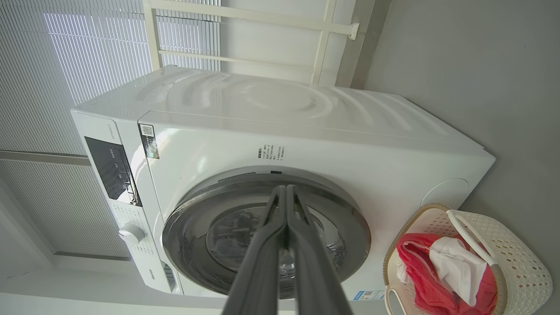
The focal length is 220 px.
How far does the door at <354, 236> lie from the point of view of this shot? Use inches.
18.9 inches

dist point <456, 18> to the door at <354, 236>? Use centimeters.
65.2 centimeters

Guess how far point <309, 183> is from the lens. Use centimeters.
38.4 centimeters

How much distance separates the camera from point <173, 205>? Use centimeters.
46.1 centimeters

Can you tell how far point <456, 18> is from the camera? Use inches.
21.8 inches

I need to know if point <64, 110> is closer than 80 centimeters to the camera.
No

